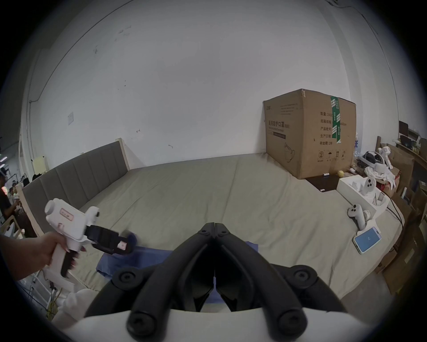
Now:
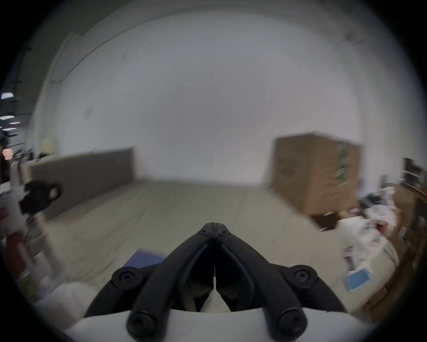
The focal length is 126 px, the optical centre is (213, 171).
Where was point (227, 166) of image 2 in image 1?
[216, 139]
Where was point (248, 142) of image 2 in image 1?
[234, 112]
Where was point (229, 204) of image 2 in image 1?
[223, 176]
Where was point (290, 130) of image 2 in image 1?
[276, 95]
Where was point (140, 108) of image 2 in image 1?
[119, 100]
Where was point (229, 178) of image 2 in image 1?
[220, 152]
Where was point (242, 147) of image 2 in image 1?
[228, 118]
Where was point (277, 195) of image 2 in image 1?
[271, 161]
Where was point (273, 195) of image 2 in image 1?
[267, 162]
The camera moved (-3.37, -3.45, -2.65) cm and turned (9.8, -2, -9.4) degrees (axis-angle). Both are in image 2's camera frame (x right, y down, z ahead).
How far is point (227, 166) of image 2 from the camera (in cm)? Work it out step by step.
Match in image 1: (216, 139)
Lens distortion: small
Corrected for the turn = (216, 139) rotated by (-9.8, 2, 9.4) degrees = (224, 162)
Disparity in y = 162 - 166 = -4 px, too small to triangulate
Depth: about 122.4 cm
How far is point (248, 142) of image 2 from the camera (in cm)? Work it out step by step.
Match in image 1: (234, 112)
Lens distortion: too large to triangulate
Depth: about 115.4 cm
